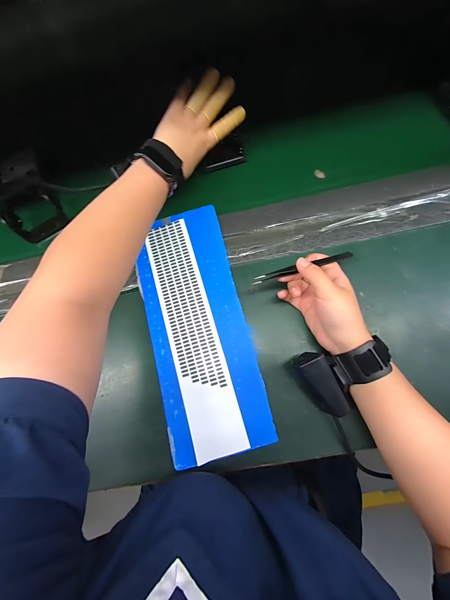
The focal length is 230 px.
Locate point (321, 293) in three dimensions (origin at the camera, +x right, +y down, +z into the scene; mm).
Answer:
(104, -7, 249)

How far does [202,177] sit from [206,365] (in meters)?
0.300

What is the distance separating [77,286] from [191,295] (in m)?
0.147

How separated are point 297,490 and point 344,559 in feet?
0.531

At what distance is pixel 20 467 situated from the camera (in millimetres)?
128

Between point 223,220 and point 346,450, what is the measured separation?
1.115ft

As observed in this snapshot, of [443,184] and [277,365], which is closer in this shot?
[277,365]

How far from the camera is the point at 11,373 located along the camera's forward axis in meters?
0.159

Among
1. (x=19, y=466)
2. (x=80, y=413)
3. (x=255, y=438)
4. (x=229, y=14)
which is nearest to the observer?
(x=19, y=466)

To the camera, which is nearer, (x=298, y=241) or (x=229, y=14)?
(x=298, y=241)

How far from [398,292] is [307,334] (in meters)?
0.133

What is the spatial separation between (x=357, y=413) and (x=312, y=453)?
72 mm

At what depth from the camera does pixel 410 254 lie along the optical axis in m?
0.314

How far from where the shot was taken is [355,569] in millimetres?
179

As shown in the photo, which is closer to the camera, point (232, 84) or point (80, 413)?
point (80, 413)

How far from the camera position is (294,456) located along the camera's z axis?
0.273m

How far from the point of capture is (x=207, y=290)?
322 millimetres

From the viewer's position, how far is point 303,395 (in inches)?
11.17

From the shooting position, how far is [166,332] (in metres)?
0.312

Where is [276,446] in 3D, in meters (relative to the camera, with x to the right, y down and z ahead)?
(0.061, 0.174, 0.275)

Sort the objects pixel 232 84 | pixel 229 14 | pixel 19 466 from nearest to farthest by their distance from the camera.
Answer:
1. pixel 19 466
2. pixel 232 84
3. pixel 229 14

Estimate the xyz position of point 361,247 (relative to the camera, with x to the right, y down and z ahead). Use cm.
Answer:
(18.9, -7.3, 32.1)

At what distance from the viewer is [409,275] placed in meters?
0.310
